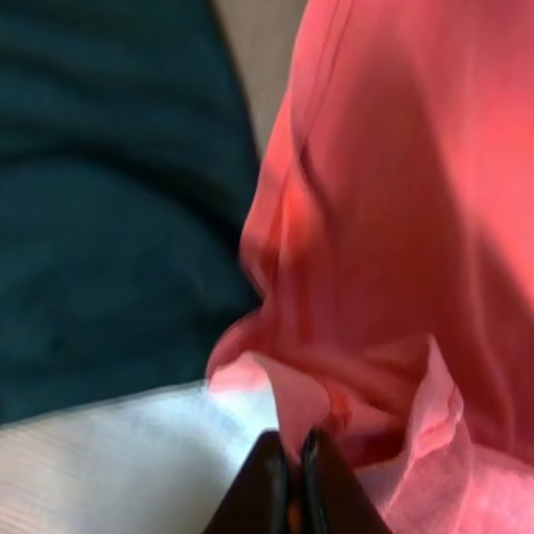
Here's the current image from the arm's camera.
1. From what the wrist cam shows, up or down to be dead-on the dark cloth near (x=25, y=157)?
up
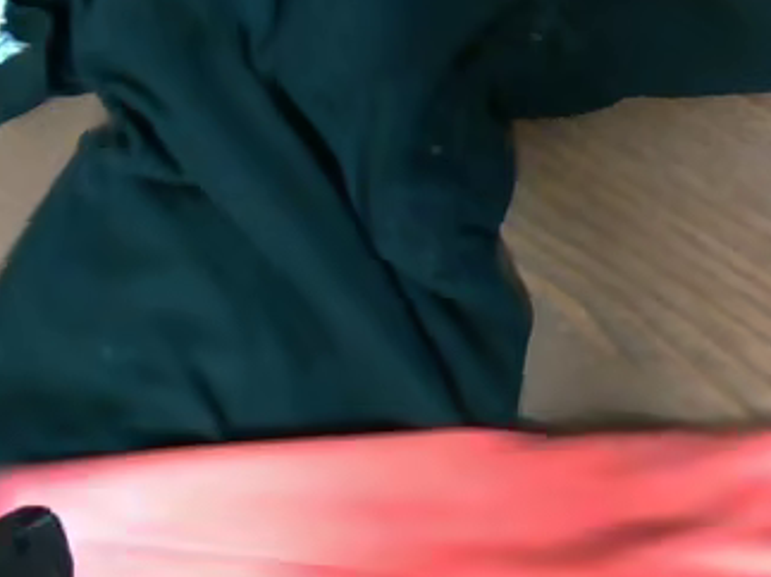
2. From what the wrist cam shows, up or down to be dead-on the dark cloth near (x=318, y=3)?
up
